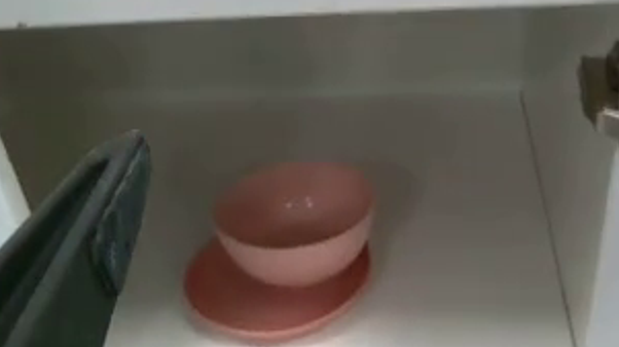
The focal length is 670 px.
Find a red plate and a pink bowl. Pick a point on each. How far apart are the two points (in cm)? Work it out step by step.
Red plate: at (262, 313), depth ≈ 55.2 cm
Pink bowl: at (293, 214), depth ≈ 63.8 cm
Difference across the image ≈ 7.8 cm
Depth difference = 63.8 − 55.2 = 8.6 cm
Distance = √(difference across the image² + depth difference²) = √(7.8² + 8.6²) = 11.6 cm
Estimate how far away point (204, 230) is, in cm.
67.0
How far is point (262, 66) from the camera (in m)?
0.887
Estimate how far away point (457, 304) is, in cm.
55.4
